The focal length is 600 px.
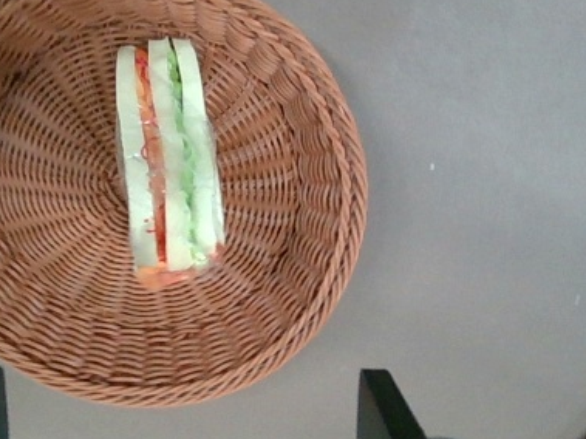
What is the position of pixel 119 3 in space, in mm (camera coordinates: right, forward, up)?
(-104, 346, 130)

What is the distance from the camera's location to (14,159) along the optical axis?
1.296ft

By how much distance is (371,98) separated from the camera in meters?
0.406

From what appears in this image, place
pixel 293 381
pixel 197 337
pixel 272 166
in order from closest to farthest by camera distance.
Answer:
1. pixel 272 166
2. pixel 197 337
3. pixel 293 381

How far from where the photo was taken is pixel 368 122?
41.1 cm

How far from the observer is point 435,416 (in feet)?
1.619

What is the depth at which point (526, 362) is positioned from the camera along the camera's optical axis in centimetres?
48.1

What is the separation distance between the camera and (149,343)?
1.429 ft

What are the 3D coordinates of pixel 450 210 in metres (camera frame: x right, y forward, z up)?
(0.110, 0.436, 0.007)

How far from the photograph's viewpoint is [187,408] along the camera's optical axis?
48.1 cm

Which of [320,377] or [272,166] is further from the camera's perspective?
[320,377]

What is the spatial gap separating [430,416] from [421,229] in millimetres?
158

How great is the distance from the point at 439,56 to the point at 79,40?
0.236 m

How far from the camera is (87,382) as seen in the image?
0.408 metres

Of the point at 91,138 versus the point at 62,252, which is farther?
the point at 62,252

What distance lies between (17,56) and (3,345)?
0.640ft

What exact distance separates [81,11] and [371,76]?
0.191 meters

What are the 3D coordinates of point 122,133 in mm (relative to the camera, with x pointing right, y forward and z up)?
(-95, 324, 48)

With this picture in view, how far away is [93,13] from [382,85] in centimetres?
19.3

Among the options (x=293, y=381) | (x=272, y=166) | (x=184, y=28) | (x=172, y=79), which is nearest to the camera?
(x=172, y=79)

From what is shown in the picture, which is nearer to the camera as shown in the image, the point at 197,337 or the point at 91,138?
the point at 91,138

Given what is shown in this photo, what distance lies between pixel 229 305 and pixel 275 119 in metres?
0.140

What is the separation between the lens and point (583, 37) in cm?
40.0
